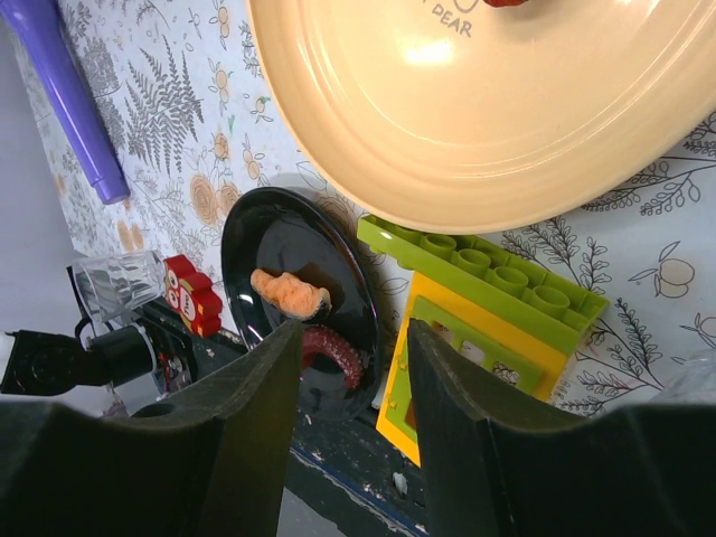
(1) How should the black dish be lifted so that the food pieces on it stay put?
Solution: Keep it level and lift it slowly so nothing slides off.
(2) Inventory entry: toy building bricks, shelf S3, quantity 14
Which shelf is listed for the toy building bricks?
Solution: Shelf S3
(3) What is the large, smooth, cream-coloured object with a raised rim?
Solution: It is a plate.
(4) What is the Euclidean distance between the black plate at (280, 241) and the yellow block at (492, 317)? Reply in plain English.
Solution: Straight-line distance, the black plate at (280, 241) to the yellow block at (492, 317): 159 millimeters.
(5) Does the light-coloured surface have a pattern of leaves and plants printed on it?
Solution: Yes, it is printed with leaves and plants.
